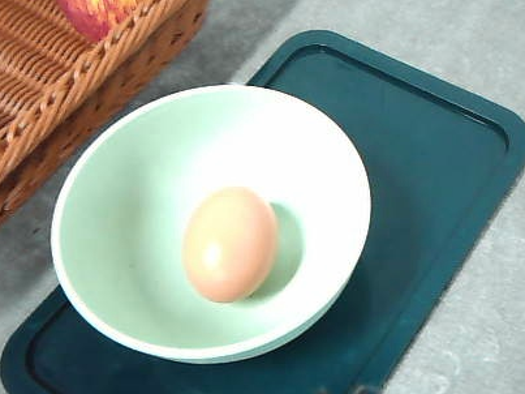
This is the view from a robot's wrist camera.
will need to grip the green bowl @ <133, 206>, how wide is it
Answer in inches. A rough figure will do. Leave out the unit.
5
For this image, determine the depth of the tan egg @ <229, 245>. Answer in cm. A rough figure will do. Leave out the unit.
26
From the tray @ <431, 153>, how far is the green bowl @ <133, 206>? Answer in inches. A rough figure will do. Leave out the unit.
6
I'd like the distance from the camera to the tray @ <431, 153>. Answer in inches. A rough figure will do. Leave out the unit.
13
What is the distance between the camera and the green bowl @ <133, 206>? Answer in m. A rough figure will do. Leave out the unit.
0.28
